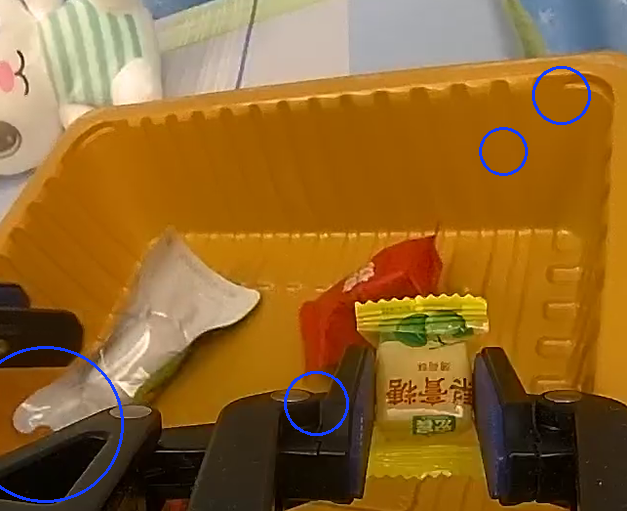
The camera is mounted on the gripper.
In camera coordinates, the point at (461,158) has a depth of 28cm.
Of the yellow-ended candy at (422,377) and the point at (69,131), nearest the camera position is the yellow-ended candy at (422,377).
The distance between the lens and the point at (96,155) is 36cm.
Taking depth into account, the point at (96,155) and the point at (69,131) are 2cm apart.
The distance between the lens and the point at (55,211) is 34cm.
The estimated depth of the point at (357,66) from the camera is 43cm.
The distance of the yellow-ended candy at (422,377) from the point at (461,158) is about 15cm.
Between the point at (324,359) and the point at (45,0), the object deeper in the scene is the point at (45,0).
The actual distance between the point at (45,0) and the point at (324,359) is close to 34cm.
